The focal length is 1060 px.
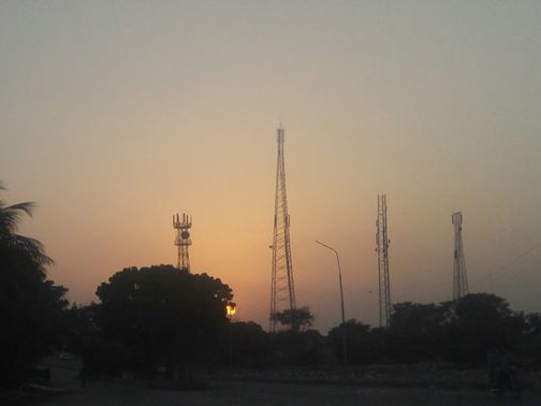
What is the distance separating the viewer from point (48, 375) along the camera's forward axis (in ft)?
220

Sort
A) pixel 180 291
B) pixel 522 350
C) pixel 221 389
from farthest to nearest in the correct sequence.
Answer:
pixel 522 350, pixel 180 291, pixel 221 389

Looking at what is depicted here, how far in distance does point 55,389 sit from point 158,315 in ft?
43.9

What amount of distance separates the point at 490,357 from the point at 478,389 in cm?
922

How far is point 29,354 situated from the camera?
144ft

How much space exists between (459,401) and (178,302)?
32.9m

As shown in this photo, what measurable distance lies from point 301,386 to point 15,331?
17.2 meters

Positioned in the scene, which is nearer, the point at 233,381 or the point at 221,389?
the point at 221,389

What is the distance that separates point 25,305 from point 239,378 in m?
38.1

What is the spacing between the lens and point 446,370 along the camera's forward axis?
239ft

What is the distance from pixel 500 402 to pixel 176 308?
34.1m

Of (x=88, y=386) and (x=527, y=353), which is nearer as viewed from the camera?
(x=88, y=386)

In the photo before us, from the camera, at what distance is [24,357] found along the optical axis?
143ft

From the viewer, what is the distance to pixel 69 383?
2615 inches

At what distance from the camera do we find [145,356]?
67100mm

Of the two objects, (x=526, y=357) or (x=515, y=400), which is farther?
(x=526, y=357)

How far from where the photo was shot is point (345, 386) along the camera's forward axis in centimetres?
5135

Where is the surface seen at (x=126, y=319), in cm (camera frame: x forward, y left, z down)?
(6738, 919, 744)

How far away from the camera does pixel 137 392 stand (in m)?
48.4

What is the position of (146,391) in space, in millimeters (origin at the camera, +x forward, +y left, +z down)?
(51185, 5988, 9122)

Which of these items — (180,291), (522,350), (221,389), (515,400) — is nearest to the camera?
(515,400)

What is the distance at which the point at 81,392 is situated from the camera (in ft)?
157

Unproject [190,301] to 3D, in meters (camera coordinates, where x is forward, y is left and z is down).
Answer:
(64.84, 4.88, 5.99)
